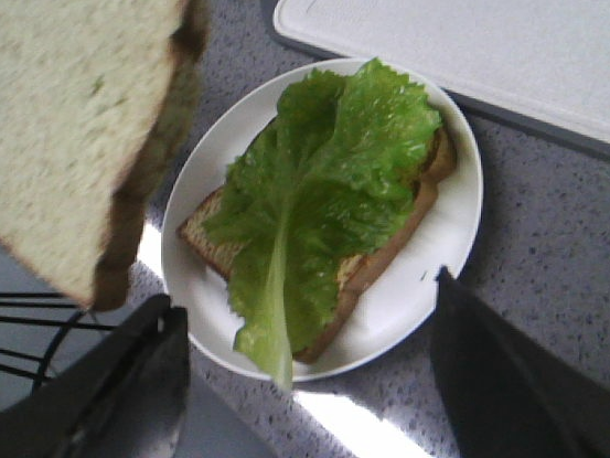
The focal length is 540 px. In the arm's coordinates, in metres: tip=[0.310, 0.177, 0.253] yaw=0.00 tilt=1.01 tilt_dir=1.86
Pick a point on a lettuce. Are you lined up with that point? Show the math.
Lettuce: at (321, 182)
Spot straight below the gripper: (458, 431)
Error right in the image ≈ -0.034 m
Error up in the image ≈ 0.101 m
Image right, in the arm's axes = (cos(yaw), sin(yaw)) = (cos(0.00), sin(0.00)) = (1.000, 0.000)
Image up, in the arm's axes = (-sin(yaw), cos(yaw)) = (0.000, 1.000)
Move = error right * image right + error up * image up = -0.034 * (1.000, 0.000) + 0.101 * (0.000, 1.000) = (-0.034, 0.101) m
Target = tip + move = (0.310, 0.177) + (-0.034, 0.101) = (0.276, 0.278) m
Length of the move = sqrt((-0.034)^2 + 0.101^2) = 0.107 m
Lined up (within 0.02 m)? 0.107 >= 0.02, so no
